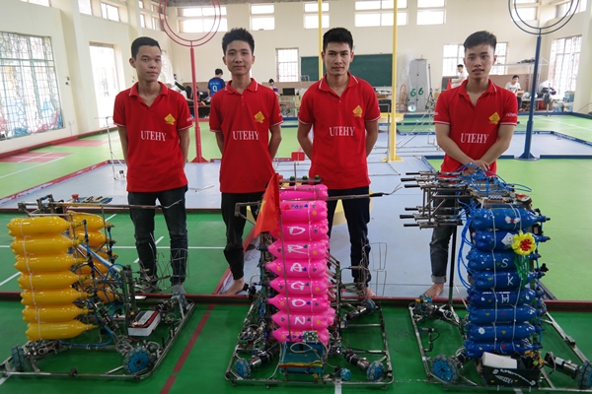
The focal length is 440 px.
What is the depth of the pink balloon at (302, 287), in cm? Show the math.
Opposite edges: (270, 286), (328, 286)
Actual span ~ 28.5 cm
Apparent span = 328 - 270 = 58 px
Distance = focal length * actual span / apparent span = 440 * 28.5 / 58 = 216.2 cm
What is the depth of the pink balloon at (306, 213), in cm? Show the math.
Opposite edges: (280, 211), (327, 210)
Actual span ~ 21.9 cm
Apparent span = sqrt((327 - 280)**2 + (211 - 210)**2) = 47 px
Distance = focal length * actual span / apparent span = 440 * 21.9 / 47 = 205.0 cm
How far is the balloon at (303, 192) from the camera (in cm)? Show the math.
Opposite edges: (279, 192), (327, 192)
Actual span ~ 22.1 cm
Apparent span = 327 - 279 = 48 px
Distance = focal length * actual span / apparent span = 440 * 22.1 / 48 = 202.6 cm
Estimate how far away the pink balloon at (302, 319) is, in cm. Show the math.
Opposite edges: (271, 319), (333, 321)
Actual span ~ 31.0 cm
Apparent span = sqrt((333 - 271)**2 + (321 - 319)**2) = 62 px
Distance = focal length * actual span / apparent span = 440 * 31.0 / 62 = 220.0 cm
